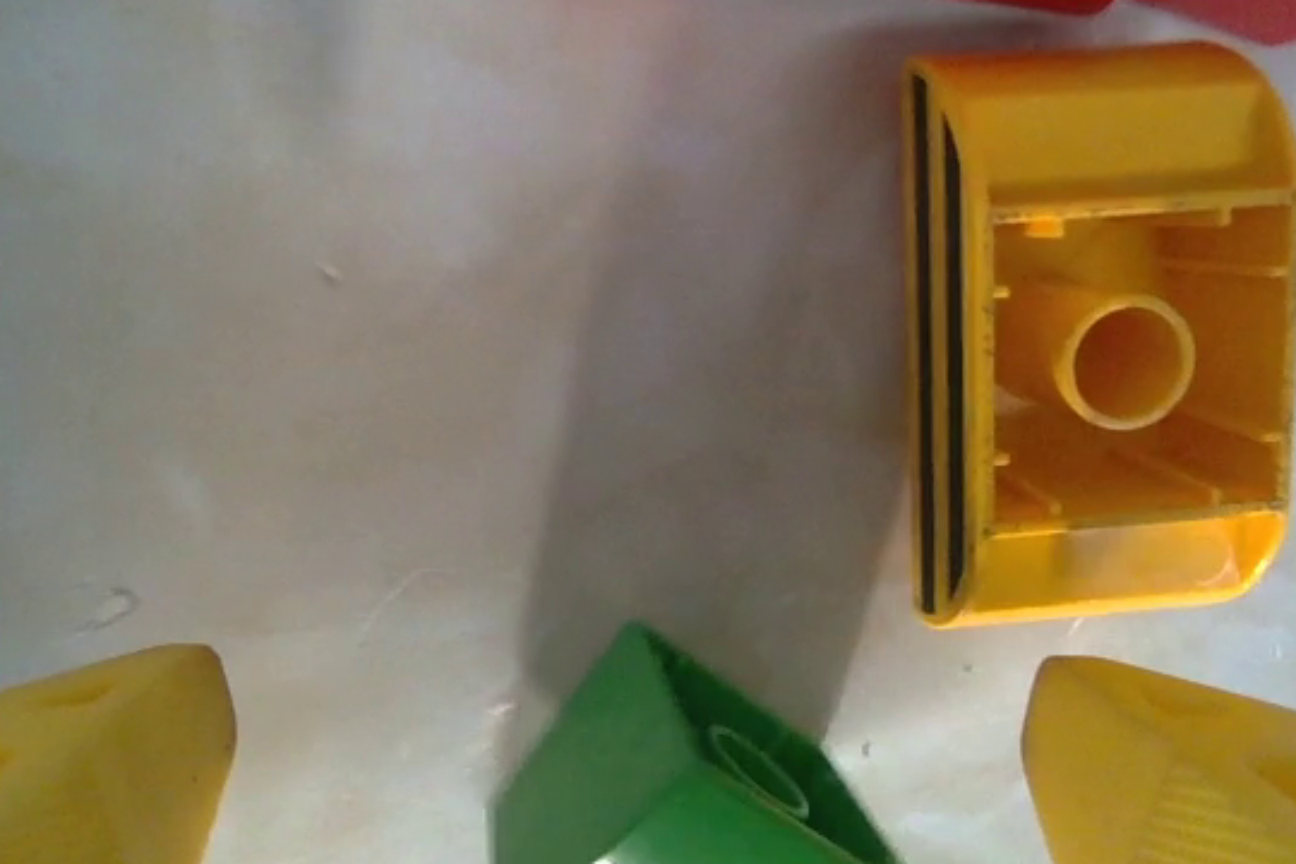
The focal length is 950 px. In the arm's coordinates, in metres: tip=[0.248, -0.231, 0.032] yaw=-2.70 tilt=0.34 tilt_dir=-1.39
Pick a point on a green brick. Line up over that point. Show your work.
Green brick: pixel (685, 817)
Going straight down, the gripper lands at: (618, 650)
Error right in the picture ≈ 0.004 m
Error up in the picture ≈ -0.008 m
Picture right, in the arm's axes = (cos(yaw), sin(yaw)) = (cos(-2.70), sin(-2.70)) = (-0.904, -0.427)
Picture up, in the arm's axes = (-sin(yaw), cos(yaw)) = (0.427, -0.904)
Move = error right · picture right + error up · picture up = 0.004 · (-0.904, -0.427) + (-0.008) · (0.427, -0.904) = (-0.007, 0.006) m
Goal = tip + move = (0.248, -0.231) + (-0.007, 0.006) = (0.241, -0.225) m
Distance to move = √((-0.007)² + 0.006²) = 0.009 m
Lined up already (within 0.02 m)? 0.009 < 0.02, so yes
